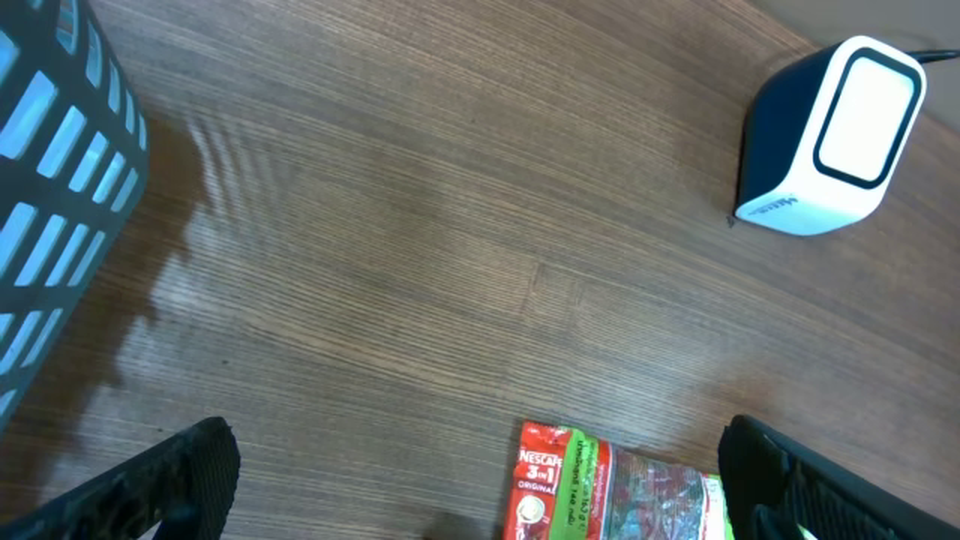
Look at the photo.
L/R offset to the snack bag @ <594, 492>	right by 3.0 inches
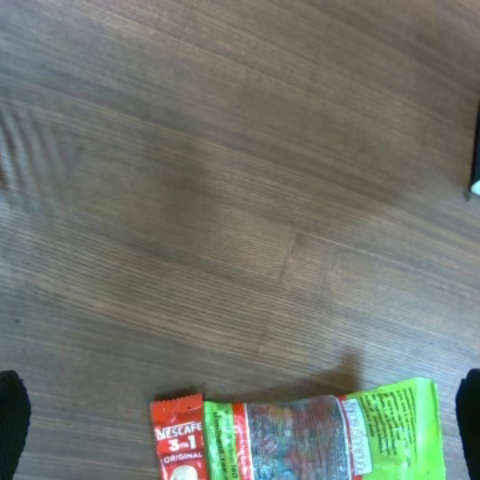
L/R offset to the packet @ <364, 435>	right by 3.1 inches
